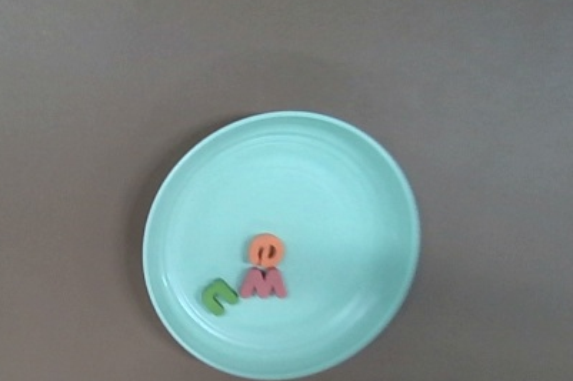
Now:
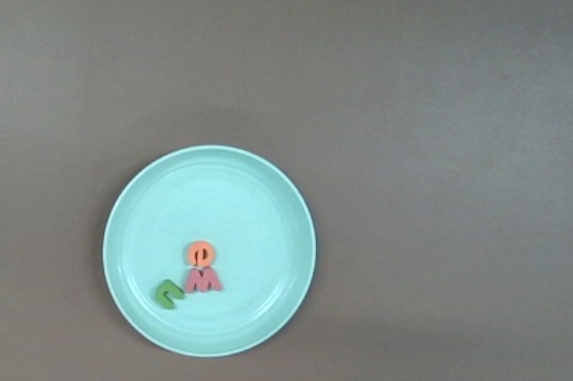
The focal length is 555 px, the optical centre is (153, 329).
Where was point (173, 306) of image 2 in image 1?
[223, 311]
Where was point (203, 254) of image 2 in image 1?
[269, 252]
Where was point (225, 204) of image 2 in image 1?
[304, 190]
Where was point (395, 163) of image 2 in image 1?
[530, 154]
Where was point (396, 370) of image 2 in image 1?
out of view
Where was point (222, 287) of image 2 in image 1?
[287, 294]
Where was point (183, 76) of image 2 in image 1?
[272, 10]
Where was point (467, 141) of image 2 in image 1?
out of view
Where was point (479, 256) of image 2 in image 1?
out of view
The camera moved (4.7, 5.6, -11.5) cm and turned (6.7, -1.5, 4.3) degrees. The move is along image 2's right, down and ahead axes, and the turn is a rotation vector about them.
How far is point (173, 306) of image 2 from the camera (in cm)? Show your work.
Same point in image 1: (223, 311)
Lens distortion: small
Corrected for the turn = (223, 311) rotated by (-6.7, 1.5, -4.3) degrees = (239, 370)
Shift in x = 239 - 173 = 66 px
Pixels from centre = 239 - 153 = 86 px
Depth = (focal length * move right - pixels from centre * move ahead) / shift = (555 * 4.7 - 86 * (-11.5)) / 66 = (2608.5 - (-989)) / 66 = 3597.5 / 66 = 54.5 cm
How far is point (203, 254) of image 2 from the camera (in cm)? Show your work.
Same point in image 1: (269, 252)
Lens distortion: small
Corrected for the turn = (269, 252) rotated by (-6.7, 1.5, -4.3) degrees = (279, 308)
Shift in x = 279 - 203 = 76 px
Pixels from centre = 279 - 153 = 126 px
Depth = (focal length * move right - pixels from centre * move ahead) / shift = (555 * 4.7 - 126 * (-11.5)) / 76 = (2608.5 - (-1449)) / 76 = 4057.5 / 76 = 53.4 cm
